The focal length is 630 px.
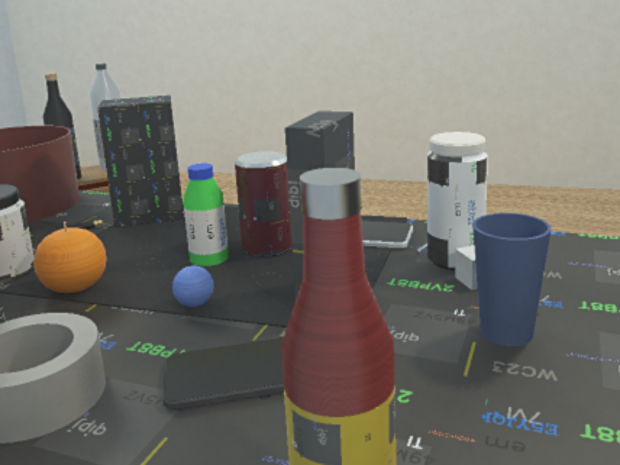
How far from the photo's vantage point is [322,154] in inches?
22.99

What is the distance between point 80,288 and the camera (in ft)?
2.354

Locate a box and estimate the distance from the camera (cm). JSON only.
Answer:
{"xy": [141, 160], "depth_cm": 89.9}

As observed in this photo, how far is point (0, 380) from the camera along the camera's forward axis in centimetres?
49.3

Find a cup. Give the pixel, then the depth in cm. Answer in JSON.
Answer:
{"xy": [509, 274], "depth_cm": 55.2}

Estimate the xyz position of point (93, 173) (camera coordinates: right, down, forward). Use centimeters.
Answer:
(-63.8, -17.7, 186.9)

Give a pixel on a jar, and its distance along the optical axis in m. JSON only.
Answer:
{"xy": [454, 193], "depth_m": 0.699}

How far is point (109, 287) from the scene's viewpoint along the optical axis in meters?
0.740

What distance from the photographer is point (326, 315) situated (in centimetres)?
31.5

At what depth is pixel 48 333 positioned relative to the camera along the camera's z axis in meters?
0.575

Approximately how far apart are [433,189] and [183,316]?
1.007 ft

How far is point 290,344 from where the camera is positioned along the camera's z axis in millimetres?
329

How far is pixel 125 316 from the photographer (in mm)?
678

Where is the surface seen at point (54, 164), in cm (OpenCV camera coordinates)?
(-39.5, -10.6, 97.9)

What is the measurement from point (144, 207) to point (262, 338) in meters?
0.386
